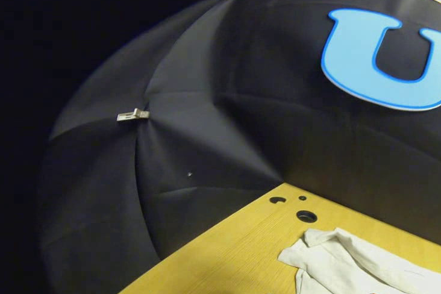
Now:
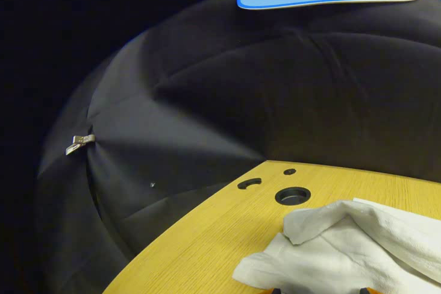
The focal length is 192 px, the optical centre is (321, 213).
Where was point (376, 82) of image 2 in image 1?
[375, 165]
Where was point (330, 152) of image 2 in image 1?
[333, 193]
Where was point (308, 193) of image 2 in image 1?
[315, 216]
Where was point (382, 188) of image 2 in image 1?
[357, 222]
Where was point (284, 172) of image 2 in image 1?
[299, 197]
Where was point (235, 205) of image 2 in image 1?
[271, 214]
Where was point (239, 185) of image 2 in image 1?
[270, 199]
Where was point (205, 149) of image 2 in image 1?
[247, 164]
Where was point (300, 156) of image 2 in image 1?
[309, 187]
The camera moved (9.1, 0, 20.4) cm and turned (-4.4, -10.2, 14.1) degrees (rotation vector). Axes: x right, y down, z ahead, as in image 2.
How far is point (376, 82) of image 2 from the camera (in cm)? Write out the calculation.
Match in image 1: (375, 165)
Lens distortion: too large to triangulate
Estimated depth ≈ 19.3 cm
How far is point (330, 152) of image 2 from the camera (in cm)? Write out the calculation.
Match in image 1: (333, 193)
Lens distortion: too large to triangulate
Estimated depth ≈ 32.8 cm
